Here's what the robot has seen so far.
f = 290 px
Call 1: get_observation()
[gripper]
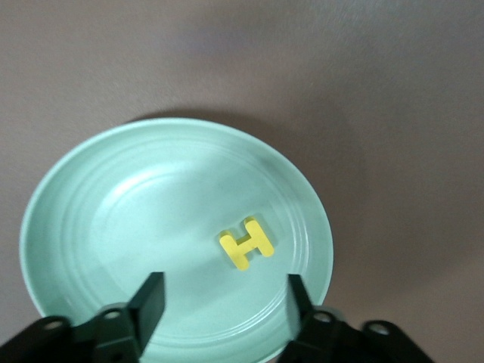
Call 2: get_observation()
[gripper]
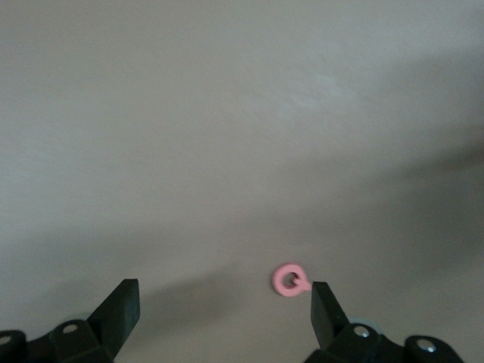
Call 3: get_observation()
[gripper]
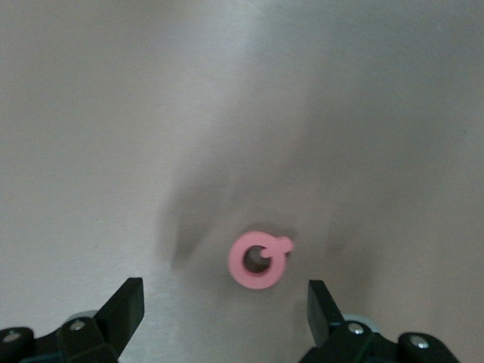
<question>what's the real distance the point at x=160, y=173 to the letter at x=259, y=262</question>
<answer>7.9cm</answer>
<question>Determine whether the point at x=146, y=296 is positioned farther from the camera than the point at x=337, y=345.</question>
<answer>yep</answer>
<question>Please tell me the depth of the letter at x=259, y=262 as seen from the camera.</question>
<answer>17.6cm</answer>
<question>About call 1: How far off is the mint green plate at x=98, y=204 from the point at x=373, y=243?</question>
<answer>20.3cm</answer>
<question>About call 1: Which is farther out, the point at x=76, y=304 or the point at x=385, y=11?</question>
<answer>the point at x=76, y=304</answer>
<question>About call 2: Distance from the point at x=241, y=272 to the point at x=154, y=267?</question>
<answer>8.4cm</answer>
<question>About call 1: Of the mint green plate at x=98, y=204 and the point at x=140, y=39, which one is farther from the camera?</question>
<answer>the mint green plate at x=98, y=204</answer>
